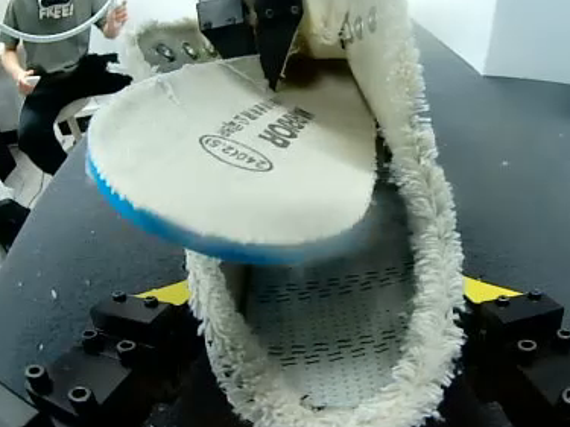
**Question:** Identify the one closer to the camera: the surface at (519, 137) or the surface at (102, 362).
**Answer:** The surface at (102, 362)

**Question:** distance from the surface at (519, 137) to the surface at (338, 379)?
**Answer:** 20.7 cm

**Question:** I'd like the distance from the camera to the surface at (338, 379).
**Answer:** 9.0 cm

**Question:** Tell me how far it is between the surface at (297, 297) and the surface at (233, 335).
**Answer:** 3.0 cm

**Question:** How far do you reckon the surface at (210, 2) is from the surface at (201, 289)?
**Answer:** 12.5 cm

**Question:** how far away is the surface at (233, 335) from the camera in this shot
**Answer:** 9.0 cm

**Question:** Camera distance of the surface at (201, 289)?
**Answer:** 9.6 cm

**Question:** Give the depth of the surface at (297, 297) relative to the camera.
**Answer:** 11.2 cm

